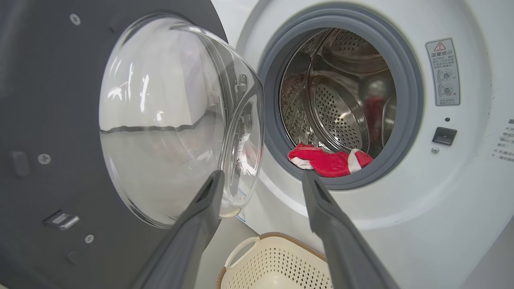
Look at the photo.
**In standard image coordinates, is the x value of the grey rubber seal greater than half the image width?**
yes

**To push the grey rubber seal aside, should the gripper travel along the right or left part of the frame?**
right

